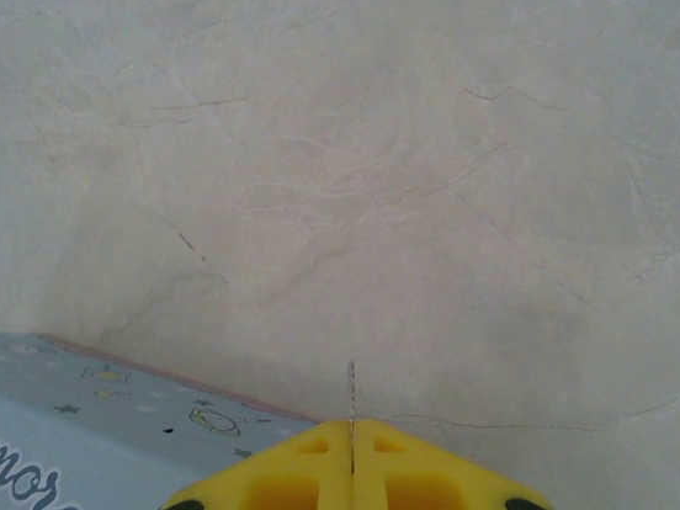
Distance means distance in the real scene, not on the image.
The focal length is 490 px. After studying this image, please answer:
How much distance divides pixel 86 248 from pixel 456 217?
0.520 feet

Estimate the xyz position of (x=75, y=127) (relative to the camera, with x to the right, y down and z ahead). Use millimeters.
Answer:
(-123, -59, 226)

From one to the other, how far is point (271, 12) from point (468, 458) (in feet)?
0.595

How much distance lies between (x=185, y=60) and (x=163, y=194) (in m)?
0.059

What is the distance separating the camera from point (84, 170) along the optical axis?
0.220 metres

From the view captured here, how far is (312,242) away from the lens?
175 millimetres

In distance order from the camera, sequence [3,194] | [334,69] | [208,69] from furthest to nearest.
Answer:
[3,194] > [208,69] > [334,69]

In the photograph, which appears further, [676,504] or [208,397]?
[208,397]

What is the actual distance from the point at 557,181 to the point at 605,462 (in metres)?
0.083

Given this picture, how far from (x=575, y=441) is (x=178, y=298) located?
147 millimetres

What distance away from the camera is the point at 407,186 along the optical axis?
165mm

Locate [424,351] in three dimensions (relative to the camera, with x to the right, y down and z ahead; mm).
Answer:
(27, 31, 154)

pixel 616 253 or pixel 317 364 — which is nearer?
pixel 616 253

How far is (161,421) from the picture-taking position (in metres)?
0.124

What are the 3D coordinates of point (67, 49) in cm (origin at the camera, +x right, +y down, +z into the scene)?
(-13.3, -10.0, 23.7)

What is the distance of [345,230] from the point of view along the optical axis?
0.560 ft

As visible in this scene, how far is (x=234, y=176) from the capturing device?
19.1 cm

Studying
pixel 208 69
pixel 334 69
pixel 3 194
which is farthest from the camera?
pixel 3 194

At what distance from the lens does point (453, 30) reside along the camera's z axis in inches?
6.65

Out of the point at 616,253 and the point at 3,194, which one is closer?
the point at 616,253

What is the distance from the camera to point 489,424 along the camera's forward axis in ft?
0.472

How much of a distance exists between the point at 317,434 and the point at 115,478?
49 mm

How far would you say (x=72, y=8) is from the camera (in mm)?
241
